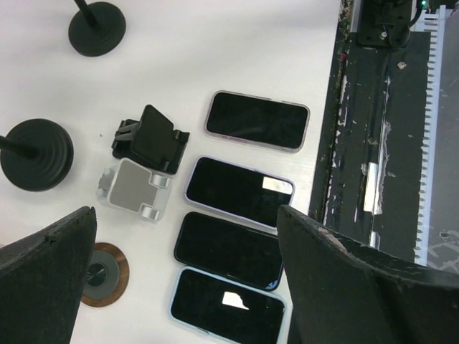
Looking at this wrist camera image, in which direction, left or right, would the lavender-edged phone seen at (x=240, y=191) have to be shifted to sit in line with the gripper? left
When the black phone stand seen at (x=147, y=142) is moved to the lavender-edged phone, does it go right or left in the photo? right
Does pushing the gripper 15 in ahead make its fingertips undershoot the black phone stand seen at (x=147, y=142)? No
